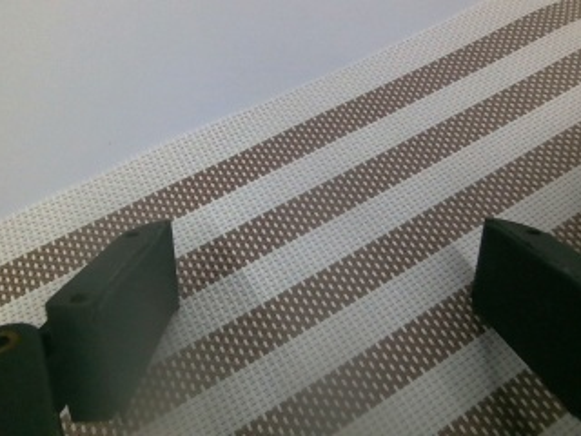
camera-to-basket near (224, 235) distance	Not in this picture
closer to camera (point (51, 138) vs point (394, 264))	Point (394, 264)
